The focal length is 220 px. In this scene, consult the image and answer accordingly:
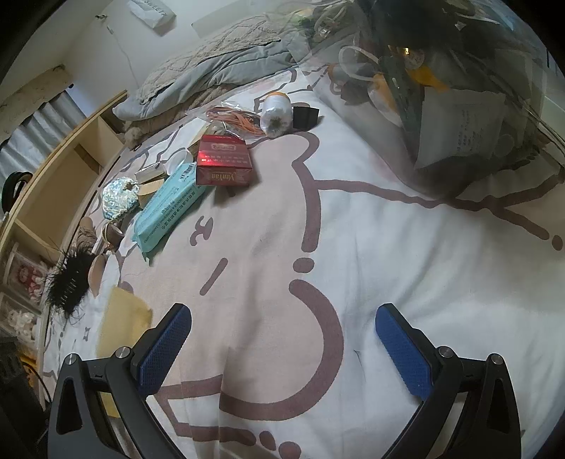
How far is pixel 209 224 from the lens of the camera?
0.200m

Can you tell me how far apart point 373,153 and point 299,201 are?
0.084m

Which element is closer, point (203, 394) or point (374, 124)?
point (203, 394)

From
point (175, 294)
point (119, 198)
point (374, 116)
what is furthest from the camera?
point (119, 198)

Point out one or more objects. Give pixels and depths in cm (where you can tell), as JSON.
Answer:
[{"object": "small black box", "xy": [305, 117], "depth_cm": 23.3}, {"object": "clear plastic bag", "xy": [441, 88]}, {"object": "grey quilt", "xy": [219, 67], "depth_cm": 55.2}, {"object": "patterned bed sheet", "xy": [388, 265], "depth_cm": 11.3}, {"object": "white roll", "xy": [277, 113], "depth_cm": 23.4}, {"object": "teal packet", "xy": [166, 208], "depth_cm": 21.4}]

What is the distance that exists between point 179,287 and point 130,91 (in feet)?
4.760

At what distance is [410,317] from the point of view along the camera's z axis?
9.2 cm

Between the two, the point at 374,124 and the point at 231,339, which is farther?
the point at 374,124

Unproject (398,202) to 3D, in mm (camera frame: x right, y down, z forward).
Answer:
(81, -28, 137)

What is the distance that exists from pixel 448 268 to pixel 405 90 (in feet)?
0.342

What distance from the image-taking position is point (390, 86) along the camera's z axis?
95mm

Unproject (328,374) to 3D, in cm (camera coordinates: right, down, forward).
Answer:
(2.2, 6.6, 9.3)

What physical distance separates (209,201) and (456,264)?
22.7 centimetres

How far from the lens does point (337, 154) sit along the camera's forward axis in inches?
7.42

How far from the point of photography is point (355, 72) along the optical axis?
119 mm

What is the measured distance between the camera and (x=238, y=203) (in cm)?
20.1

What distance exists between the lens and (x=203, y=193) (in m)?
0.244

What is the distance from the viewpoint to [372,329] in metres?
0.097
